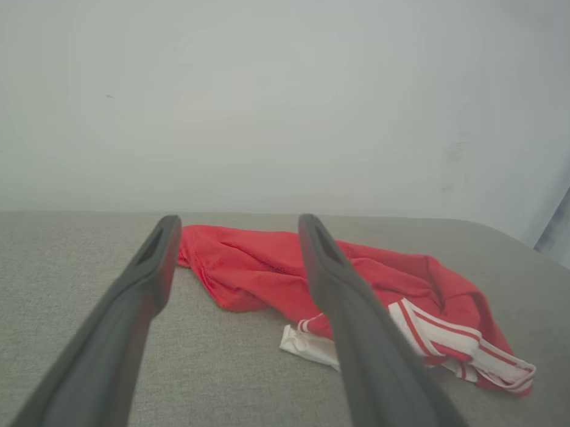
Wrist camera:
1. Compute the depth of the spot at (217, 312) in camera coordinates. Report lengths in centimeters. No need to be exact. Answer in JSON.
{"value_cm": 29}
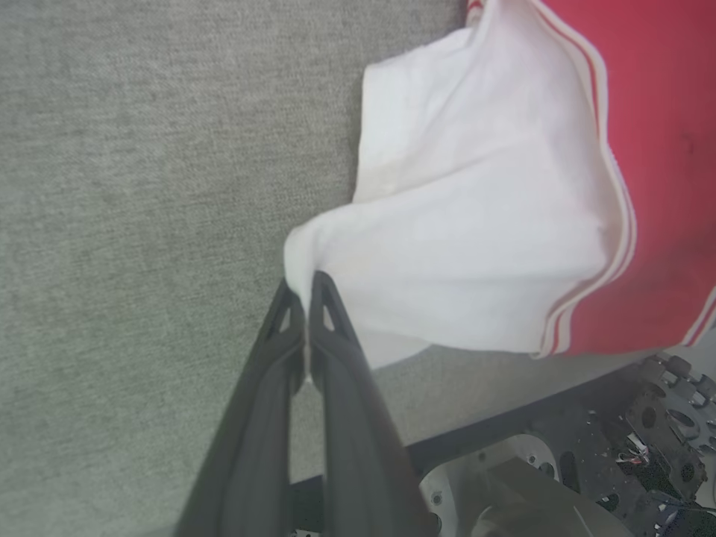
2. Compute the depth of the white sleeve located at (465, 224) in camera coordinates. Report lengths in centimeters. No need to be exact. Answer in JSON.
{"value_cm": 13}
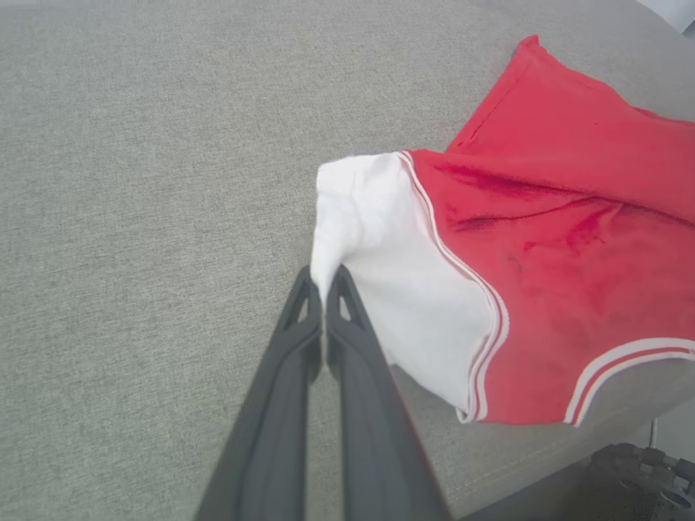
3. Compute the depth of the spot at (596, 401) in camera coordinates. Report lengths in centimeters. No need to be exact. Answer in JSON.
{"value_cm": 24}
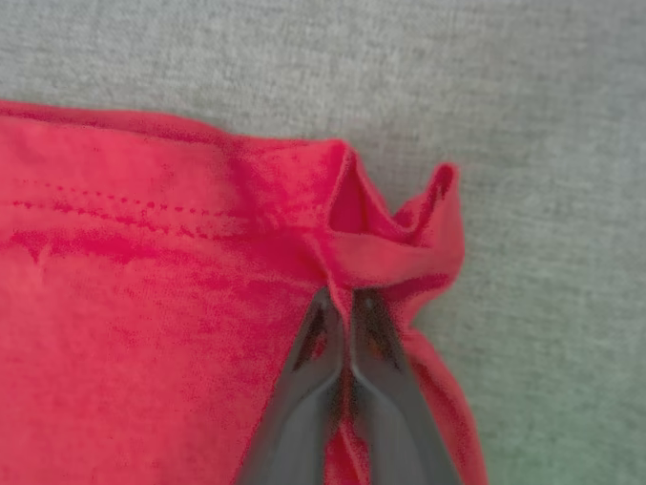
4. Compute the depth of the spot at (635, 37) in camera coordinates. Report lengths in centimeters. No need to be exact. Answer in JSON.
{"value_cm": 10}
